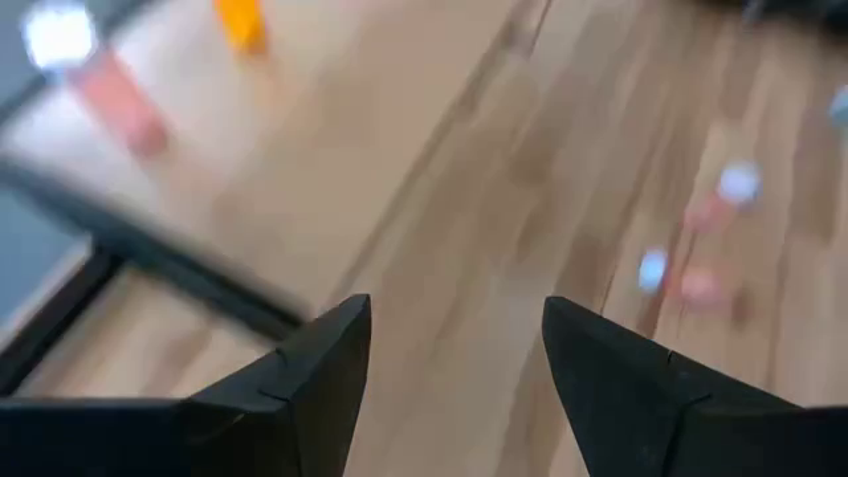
Which side of the fingers is the white cap at column 60, row 32 on, and how far over?
a) right: 15.9 cm b) left: 15.9 cm
Answer: b
From the jaws, how far left or right is the orange bottle at column 243, row 25?
a) left: 11.5 cm b) right: 11.5 cm
Answer: a
Measured only along the gripper's pointing direction, how far away from the fingertips is the orange bottle at column 243, row 25?
a) 17.1 cm b) 37.3 cm c) 7.9 cm d) 81.4 cm
Answer: a
